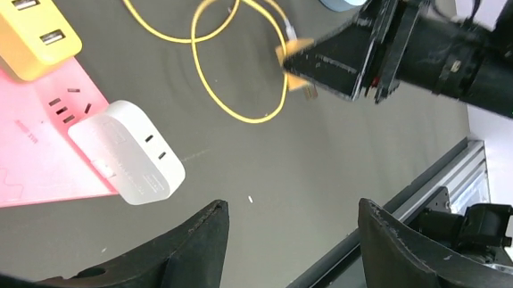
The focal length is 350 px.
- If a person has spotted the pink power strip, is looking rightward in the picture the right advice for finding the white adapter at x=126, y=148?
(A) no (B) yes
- (B) yes
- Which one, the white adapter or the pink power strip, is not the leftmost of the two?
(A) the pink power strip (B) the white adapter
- (B) the white adapter
